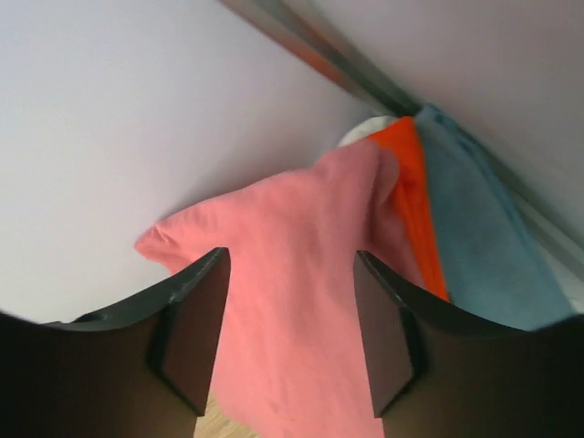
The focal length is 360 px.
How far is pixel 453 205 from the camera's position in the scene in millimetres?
237

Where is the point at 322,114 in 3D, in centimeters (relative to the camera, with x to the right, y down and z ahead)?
(2.5, -9.0, 31.0)

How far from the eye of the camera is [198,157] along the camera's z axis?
0.276 m

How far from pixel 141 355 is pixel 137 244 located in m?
0.265

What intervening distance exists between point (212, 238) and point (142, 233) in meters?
0.077

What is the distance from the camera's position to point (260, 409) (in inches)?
10.10

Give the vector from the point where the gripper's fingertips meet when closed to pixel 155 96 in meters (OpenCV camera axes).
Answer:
(-0.082, -0.093, 0.070)

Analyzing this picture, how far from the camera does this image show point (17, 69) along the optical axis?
0.564 ft

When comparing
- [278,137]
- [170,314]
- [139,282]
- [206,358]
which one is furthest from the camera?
[139,282]

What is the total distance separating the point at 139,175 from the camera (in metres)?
0.259

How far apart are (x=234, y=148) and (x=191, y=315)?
20.4cm

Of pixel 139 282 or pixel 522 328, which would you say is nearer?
pixel 522 328

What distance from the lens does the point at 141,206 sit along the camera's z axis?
0.284 meters

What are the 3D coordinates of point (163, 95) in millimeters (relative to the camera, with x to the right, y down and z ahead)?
(-81, -77, 221)

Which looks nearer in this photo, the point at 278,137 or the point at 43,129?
the point at 43,129

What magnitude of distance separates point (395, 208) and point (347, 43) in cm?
11.4

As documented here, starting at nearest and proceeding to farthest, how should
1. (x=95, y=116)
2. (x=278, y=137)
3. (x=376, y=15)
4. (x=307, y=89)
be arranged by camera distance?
(x=376, y=15) < (x=95, y=116) < (x=307, y=89) < (x=278, y=137)

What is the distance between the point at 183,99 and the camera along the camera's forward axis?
231mm

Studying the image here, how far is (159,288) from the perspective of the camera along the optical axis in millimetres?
101

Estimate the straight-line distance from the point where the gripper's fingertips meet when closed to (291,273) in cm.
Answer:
8.1

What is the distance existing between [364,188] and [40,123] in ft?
0.609

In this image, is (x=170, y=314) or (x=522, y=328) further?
(x=522, y=328)

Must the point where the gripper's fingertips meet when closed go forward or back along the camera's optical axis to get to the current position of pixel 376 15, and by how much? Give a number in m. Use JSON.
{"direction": "forward", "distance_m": 0.033}

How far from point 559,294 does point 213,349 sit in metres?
0.213

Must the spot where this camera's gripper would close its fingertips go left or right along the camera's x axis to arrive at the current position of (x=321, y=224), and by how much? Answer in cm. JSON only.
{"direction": "right", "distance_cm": 2.0}

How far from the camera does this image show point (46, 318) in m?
0.323

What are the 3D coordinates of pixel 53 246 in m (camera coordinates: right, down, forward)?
(-0.181, 0.021, 0.267)
